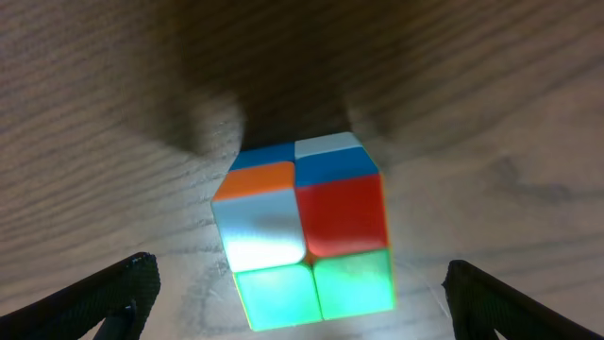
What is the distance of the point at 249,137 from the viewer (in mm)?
131

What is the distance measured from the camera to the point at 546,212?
14.4cm

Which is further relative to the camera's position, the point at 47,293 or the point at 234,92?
the point at 47,293

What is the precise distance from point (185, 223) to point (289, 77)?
8.3 centimetres

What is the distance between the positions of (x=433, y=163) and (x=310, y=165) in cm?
6.8

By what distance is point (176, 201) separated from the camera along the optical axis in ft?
0.463

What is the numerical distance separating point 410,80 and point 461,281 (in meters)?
0.078

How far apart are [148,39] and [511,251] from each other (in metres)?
0.191

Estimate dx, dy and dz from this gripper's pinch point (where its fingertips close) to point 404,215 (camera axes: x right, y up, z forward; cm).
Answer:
(5.0, 1.3, 5.0)

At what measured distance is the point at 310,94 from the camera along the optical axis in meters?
0.126

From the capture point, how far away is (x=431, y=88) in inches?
4.94

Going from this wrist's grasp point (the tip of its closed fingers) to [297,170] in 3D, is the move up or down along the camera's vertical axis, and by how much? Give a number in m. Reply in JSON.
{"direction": "up", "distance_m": 0.034}

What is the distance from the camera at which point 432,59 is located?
122 mm

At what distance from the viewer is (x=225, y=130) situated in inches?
5.14

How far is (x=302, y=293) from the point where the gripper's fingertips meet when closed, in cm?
0.4

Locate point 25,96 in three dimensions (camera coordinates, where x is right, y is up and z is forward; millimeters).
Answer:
(-113, 30, 125)

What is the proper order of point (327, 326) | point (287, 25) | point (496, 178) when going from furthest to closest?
point (327, 326)
point (496, 178)
point (287, 25)

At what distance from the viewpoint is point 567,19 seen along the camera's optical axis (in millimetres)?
117

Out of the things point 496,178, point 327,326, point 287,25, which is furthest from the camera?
point 327,326

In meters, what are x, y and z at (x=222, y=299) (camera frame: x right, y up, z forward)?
(-0.040, -0.069, 0.159)

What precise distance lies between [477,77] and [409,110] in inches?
1.17

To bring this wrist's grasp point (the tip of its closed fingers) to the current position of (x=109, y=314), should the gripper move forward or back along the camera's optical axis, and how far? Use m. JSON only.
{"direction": "back", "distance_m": 0.021}

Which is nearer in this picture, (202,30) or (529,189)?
(202,30)

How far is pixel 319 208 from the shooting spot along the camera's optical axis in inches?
3.42

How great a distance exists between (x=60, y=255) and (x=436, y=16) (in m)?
0.201

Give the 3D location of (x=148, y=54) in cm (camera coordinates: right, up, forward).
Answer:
(-6.0, 4.5, 12.0)
